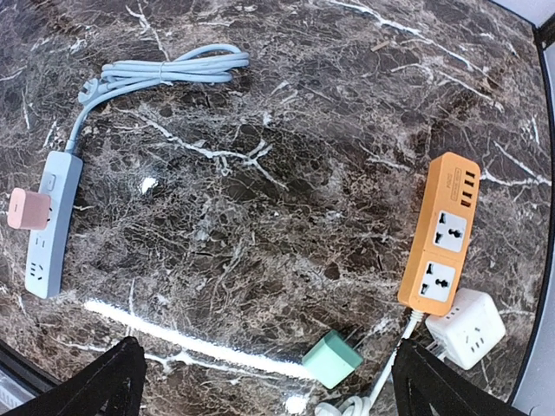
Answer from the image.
[request] I'm trying to figure out if pixel (x=382, y=267) or pixel (x=91, y=72) is closer to the camera. Which?
[reply] pixel (x=382, y=267)
[request] How far is pixel (x=279, y=378) from where the picture was taken? Measure in m. No need to be exact.
[reply] 0.27
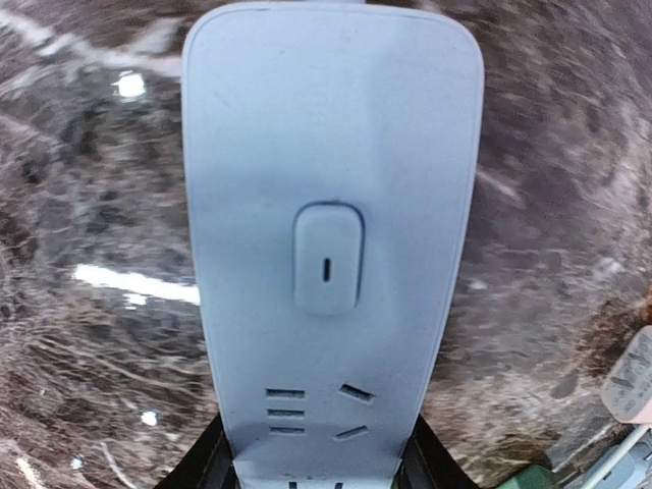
[request] I'm trying to figure out if pixel (x=220, y=435) or pixel (x=288, y=45) is closer to the camera. Which?
[reply] pixel (x=288, y=45)
[request] How far is pixel (x=104, y=21) from where the picture was taken? Measure in m. No need to be exact.
[reply] 0.07
